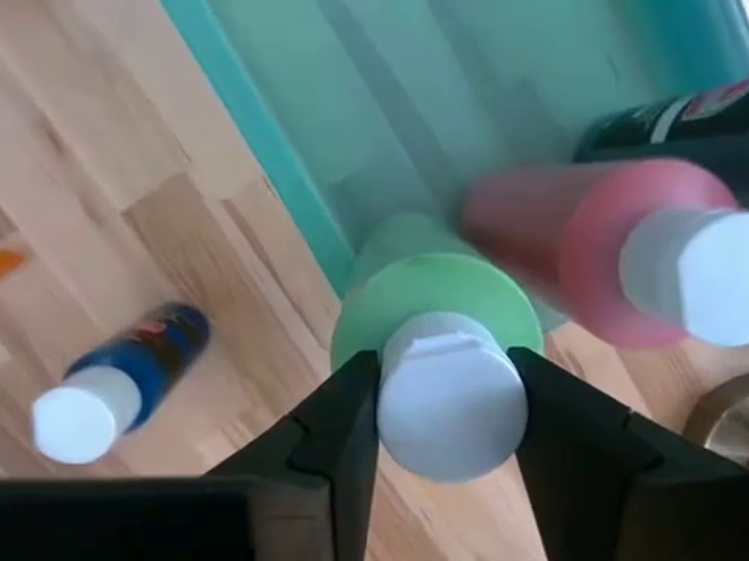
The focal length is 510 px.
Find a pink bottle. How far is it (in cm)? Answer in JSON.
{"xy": [626, 236], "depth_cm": 12.2}
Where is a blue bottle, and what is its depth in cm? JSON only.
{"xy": [122, 376], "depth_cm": 17.7}
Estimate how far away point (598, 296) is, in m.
0.126
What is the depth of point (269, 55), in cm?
23.5
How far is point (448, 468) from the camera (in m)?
0.090
